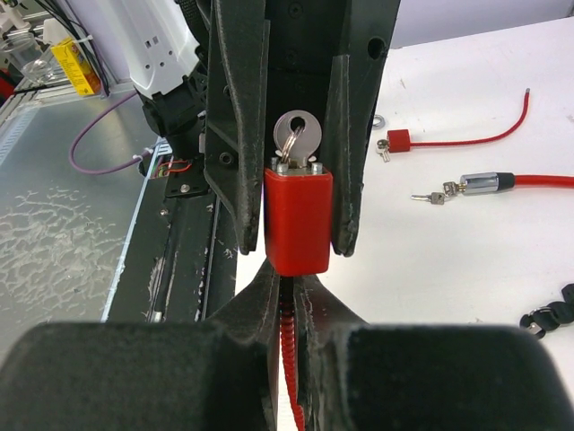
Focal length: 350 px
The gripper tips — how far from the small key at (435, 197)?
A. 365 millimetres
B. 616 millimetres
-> A
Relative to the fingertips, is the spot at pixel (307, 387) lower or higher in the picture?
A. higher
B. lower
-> B
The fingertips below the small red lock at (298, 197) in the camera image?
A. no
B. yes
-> B
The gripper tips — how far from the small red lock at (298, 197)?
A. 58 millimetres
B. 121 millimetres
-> A
